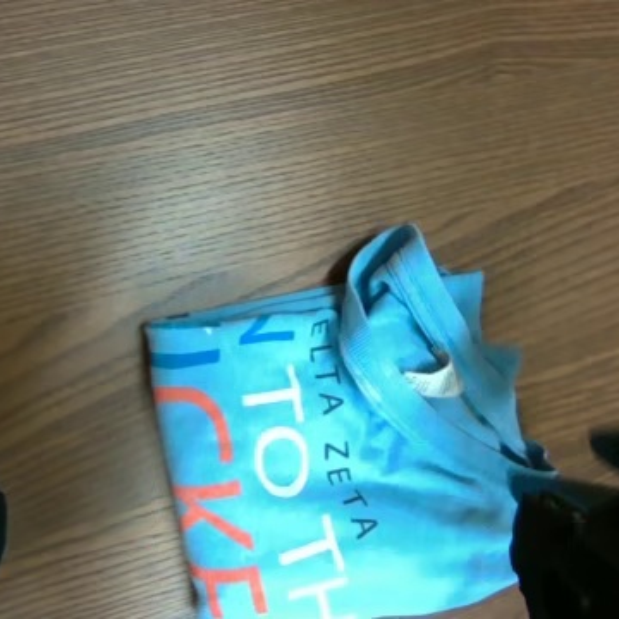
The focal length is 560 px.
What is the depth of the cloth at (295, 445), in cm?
33.6
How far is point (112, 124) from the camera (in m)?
0.30
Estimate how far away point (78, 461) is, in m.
0.31
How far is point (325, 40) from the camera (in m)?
0.33
